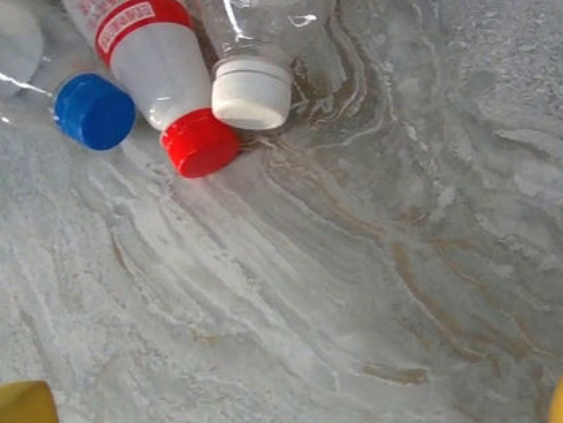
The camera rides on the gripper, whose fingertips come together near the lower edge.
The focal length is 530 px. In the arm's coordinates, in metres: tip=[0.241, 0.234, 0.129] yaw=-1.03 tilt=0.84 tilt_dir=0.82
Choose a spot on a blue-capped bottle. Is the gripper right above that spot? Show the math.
Blue-capped bottle: at (93, 112)
Going straight down, the gripper lands at: (396, 400)
Offset right in the picture ≈ -0.112 m
Offset up in the picture ≈ 0.117 m
Picture right, in the arm's axes = (cos(yaw), sin(yaw)) = (cos(-1.03), sin(-1.03)) = (0.515, -0.857)
Picture up, in the arm's axes = (-sin(yaw), cos(yaw)) = (0.857, 0.515)
Move = offset right × picture right + offset up × picture up = -0.112 × (0.515, -0.857) + 0.117 × (0.857, 0.515) = (0.043, 0.156) m
Goal = tip + move = (0.241, 0.234) + (0.043, 0.156) = (0.284, 0.390) m
Distance to move = √(0.043² + 0.156²) = 0.162 m
Lined up (within 0.02 m)? 0.162 ≥ 0.02, so no
